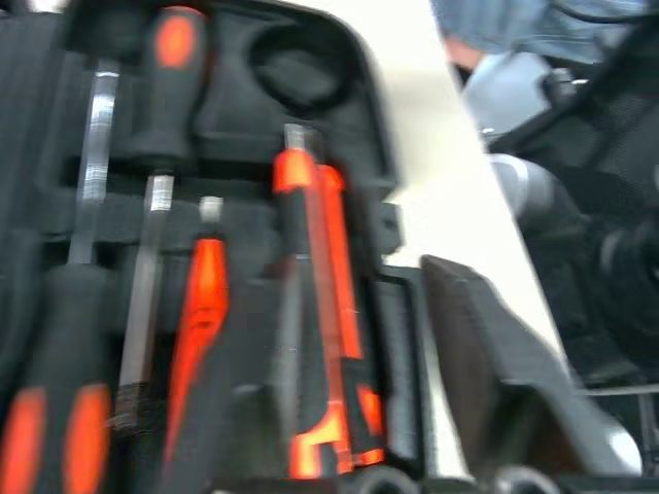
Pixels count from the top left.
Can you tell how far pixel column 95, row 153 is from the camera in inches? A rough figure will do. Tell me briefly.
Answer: Looks like 6 inches.
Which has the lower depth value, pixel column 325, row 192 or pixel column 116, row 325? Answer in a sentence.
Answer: Pixel column 116, row 325 is nearer the lens.
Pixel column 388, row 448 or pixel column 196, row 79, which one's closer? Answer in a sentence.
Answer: It looks like pixel column 388, row 448 is nearer.
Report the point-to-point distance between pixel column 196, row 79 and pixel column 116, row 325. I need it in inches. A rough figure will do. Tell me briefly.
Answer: 4 inches or so.
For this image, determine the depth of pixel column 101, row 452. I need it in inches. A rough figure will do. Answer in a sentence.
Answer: It's 4 inches away.
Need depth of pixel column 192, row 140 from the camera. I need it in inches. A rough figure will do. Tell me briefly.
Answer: Depth: 6 inches.
